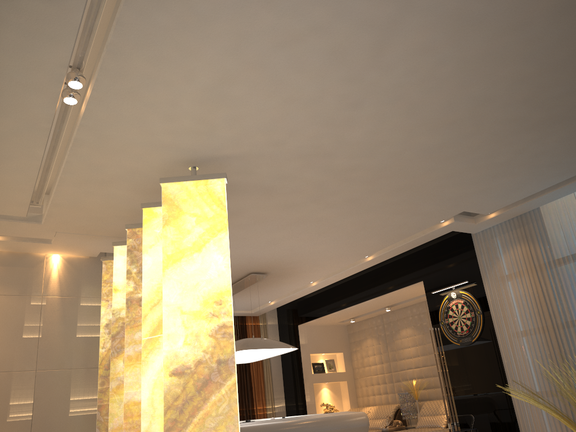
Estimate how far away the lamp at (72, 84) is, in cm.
285.2
